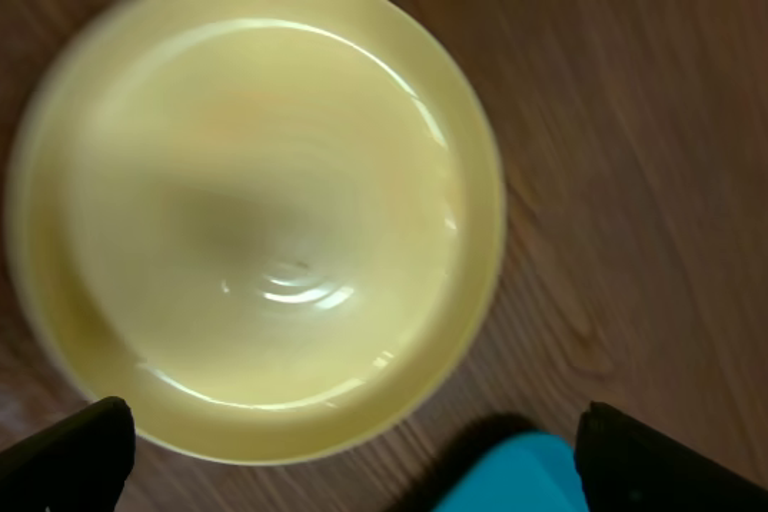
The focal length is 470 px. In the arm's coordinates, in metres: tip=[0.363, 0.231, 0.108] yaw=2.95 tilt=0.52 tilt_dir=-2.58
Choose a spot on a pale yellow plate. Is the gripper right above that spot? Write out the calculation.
Pale yellow plate: pixel (259, 215)
Going straight down, the gripper lands at: (250, 309)
Error right in the picture ≈ 0.004 m
Error up in the picture ≈ 0.041 m
Picture right, in the arm's axes = (cos(yaw), sin(yaw)) = (cos(2.95), sin(2.95)) = (-0.982, 0.190)
Picture up, in the arm's axes = (-sin(yaw), cos(yaw)) = (-0.190, -0.982)
Move = error right * picture right + error up * picture up = 0.004 * (-0.982, 0.190) + 0.041 * (-0.190, -0.982) = (-0.012, -0.040) m
Target = tip + move = (0.363, 0.231) + (-0.012, -0.040) = (0.351, 0.191) m
Length of the move = sqrt((-0.012)^2 + (-0.040)^2) = 0.042 m
Lined up (within 0.02 m)? 0.042 >= 0.02, so no
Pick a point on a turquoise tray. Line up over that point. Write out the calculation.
Turquoise tray: pixel (511, 479)
Going straight down, the gripper lands at: (250, 309)
Error right in the picture ≈ 0.149 m
Error up in the picture ≈ -0.112 m
Picture right, in the arm's axes = (cos(yaw), sin(yaw)) = (cos(2.95), sin(2.95)) = (-0.982, 0.190)
Picture up, in the arm's axes = (-sin(yaw), cos(yaw)) = (-0.190, -0.982)
Move = error right * picture right + error up * picture up = 0.149 * (-0.982, 0.190) + (-0.112) * (-0.190, -0.982) = (-0.125, 0.138) m
Target = tip + move = (0.363, 0.231) + (-0.125, 0.138) = (0.238, 0.369) m
Length of the move = sqrt((-0.125)^2 + 0.138^2) = 0.186 m
Lined up to begin with (within 0.02 m)? 0.186 >= 0.02, so no
